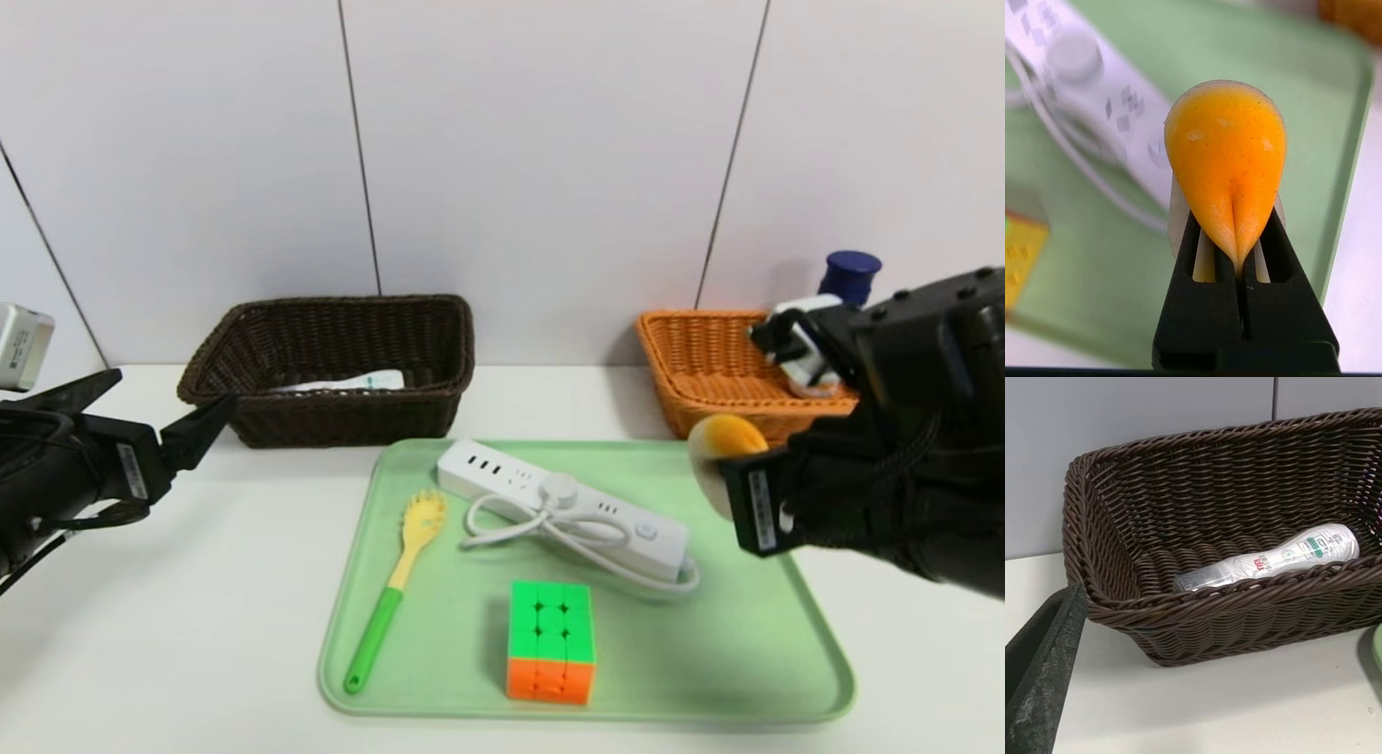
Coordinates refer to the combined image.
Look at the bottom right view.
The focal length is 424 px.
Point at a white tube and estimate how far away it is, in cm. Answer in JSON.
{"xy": [1272, 558], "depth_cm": 32.7}
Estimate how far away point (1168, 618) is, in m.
0.236
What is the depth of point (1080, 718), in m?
0.300
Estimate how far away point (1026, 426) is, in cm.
34.2
